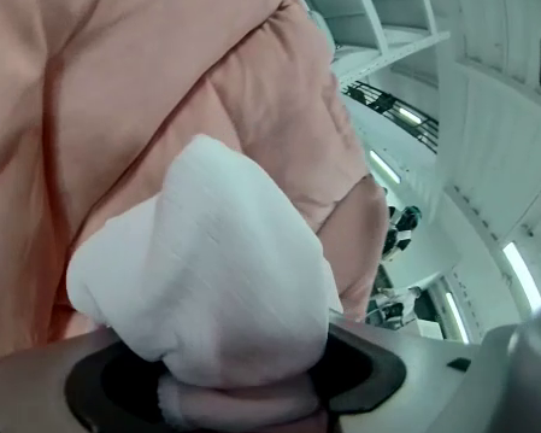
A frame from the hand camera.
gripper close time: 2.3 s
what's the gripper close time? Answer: 2.3 s
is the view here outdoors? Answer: No, it's indoors.
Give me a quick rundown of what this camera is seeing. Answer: A bunched piece of white fabric sits at the gripper, right in front of the lens. Behind it, a big pinkish-orange fabric item fills the left and centre. The right side shows a large indoor space with a pale ceiling, beams and strip lights.
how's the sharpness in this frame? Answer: It's a bit soft and hazy overall, with the background less clear than the fabric.
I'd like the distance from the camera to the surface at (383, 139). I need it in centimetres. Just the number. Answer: 394.5
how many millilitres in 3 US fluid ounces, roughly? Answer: 3 US fluid ounces is about 89 mL.
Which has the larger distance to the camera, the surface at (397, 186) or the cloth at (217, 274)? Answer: surface at (397, 186)
